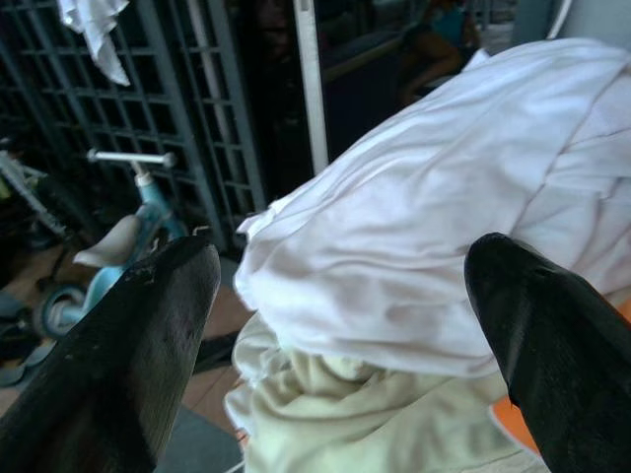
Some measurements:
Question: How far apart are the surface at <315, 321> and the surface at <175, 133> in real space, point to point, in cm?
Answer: 113.6 cm or so.

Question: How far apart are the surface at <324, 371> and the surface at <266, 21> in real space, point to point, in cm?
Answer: 103.2 cm or so.

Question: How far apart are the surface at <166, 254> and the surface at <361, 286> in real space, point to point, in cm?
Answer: 17.6 cm or so.

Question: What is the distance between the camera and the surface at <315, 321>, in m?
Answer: Maybe 0.247 m.

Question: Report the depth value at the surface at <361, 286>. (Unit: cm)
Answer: 24.8 cm, roughly.

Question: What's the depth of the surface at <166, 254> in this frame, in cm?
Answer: Looks like 8.5 cm.

